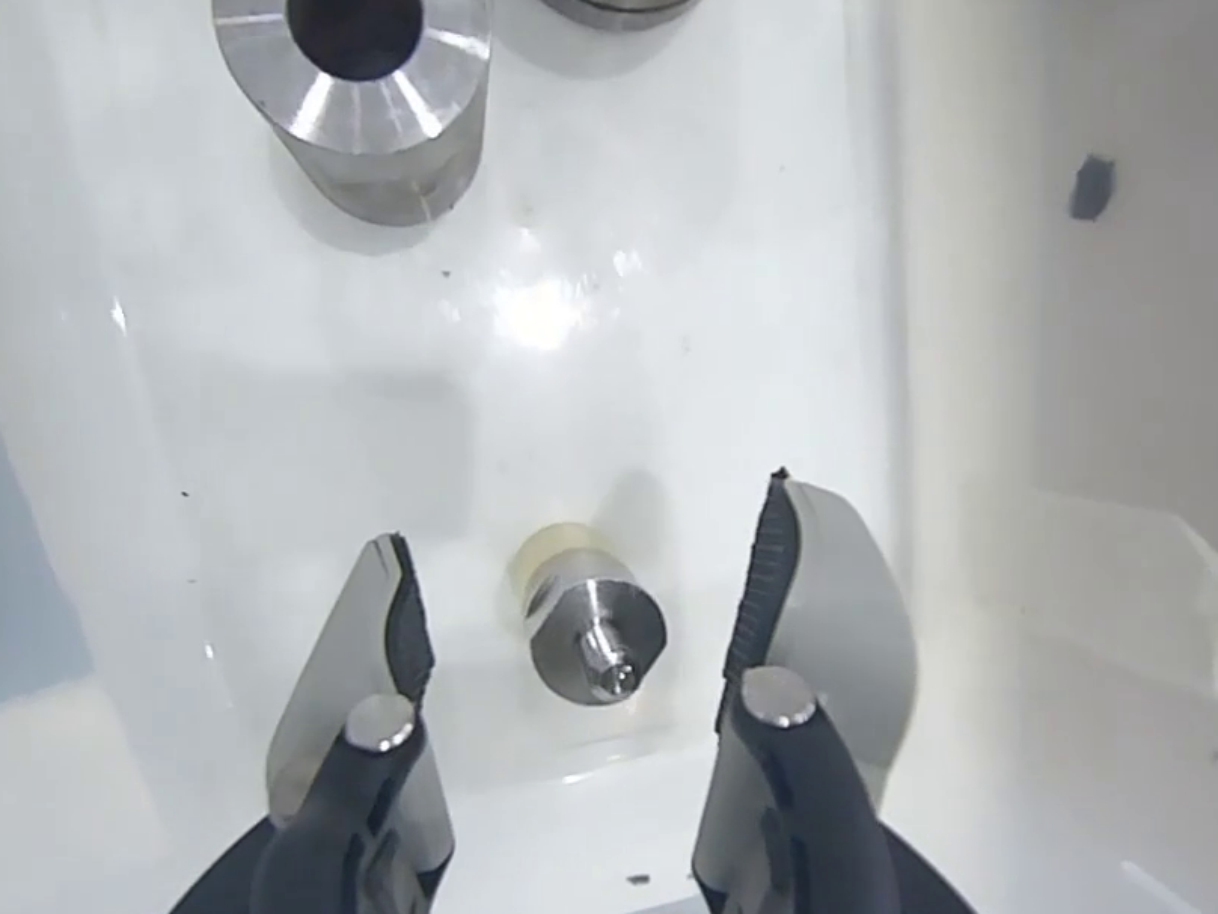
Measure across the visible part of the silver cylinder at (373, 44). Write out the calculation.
True size ≈ 3.7 cm
Opposite edges: (219, 44), (489, 44)
Size in the image = 489 - 219 = 270 px
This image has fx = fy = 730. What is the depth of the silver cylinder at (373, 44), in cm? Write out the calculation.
Distance from the camera = focal length · true size / size in the image = 730 · 3.7 / 270 = 10.0 cm
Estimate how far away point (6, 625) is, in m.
0.157
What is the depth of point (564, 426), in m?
0.166
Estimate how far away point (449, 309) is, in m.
0.156
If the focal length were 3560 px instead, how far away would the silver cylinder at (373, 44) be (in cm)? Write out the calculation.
Distance from the camera = focal length · true size / size in the image = 3560 · 3.7 / 270 = 48.8 cm
